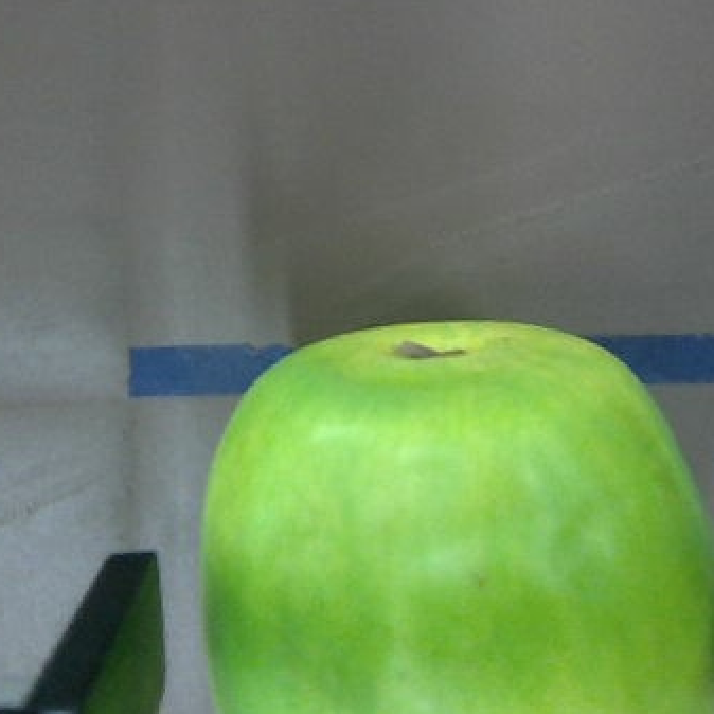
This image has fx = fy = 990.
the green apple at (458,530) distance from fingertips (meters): 0.03
